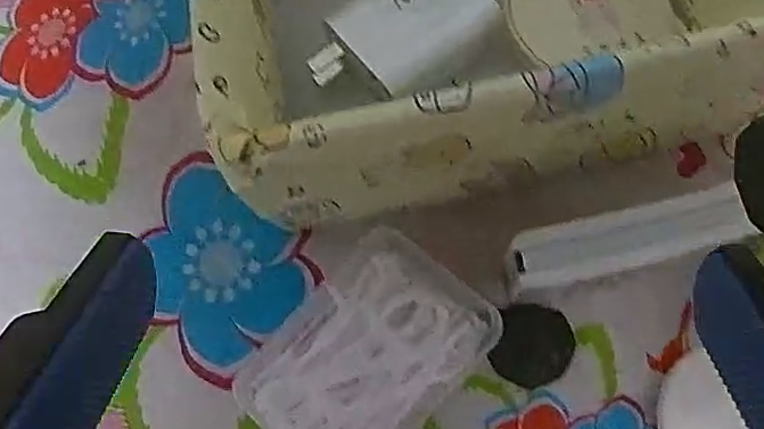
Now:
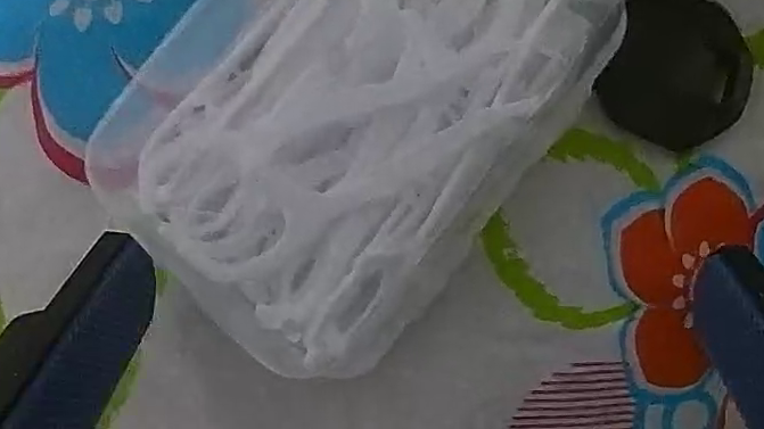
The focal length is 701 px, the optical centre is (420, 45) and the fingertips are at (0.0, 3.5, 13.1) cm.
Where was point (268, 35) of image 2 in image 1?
[320, 325]
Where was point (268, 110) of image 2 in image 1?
[320, 367]
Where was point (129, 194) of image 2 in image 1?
[251, 400]
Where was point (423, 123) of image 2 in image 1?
[395, 379]
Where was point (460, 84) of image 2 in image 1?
[414, 362]
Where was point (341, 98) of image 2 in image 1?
[355, 365]
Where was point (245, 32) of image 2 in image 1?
[308, 321]
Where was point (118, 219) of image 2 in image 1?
[245, 411]
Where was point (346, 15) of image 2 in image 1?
[361, 324]
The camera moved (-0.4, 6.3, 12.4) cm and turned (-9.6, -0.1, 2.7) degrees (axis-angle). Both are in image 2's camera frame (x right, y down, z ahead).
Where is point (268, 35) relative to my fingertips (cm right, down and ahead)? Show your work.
Same point in image 1: (320, 325)
Lens distortion: too large to triangulate
Depth: about 11.9 cm
Right of the camera = (x - centre x) * depth / focal length = (268 - 420) * 11.9 / 701 = -2.6 cm
Down from the camera = (y - centre y) * depth / focal length = (35 - 45) * 11.9 / 701 = -0.2 cm
From the fingertips = (right, down, depth) - fingertips = (-2.6, -0.2, 11.9) - (0.0, 3.5, 13.1) = (-2.6, -3.7, -1.2) cm
Between the fingers? no
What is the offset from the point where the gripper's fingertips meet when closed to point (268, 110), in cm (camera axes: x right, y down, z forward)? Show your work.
Same point in image 1: (320, 367)
Lens distortion: too large to triangulate
Depth: about 11.4 cm
Right of the camera = (x - centre x) * depth / focal length = (268 - 420) * 11.4 / 701 = -2.5 cm
Down from the camera = (y - centre y) * depth / focal length = (110 - 45) * 11.4 / 701 = 1.1 cm
From the fingertips = (right, down, depth) - fingertips = (-2.5, 1.1, 11.4) - (0.0, 3.5, 13.1) = (-2.5, -2.4, -1.7) cm
Between the fingers? no
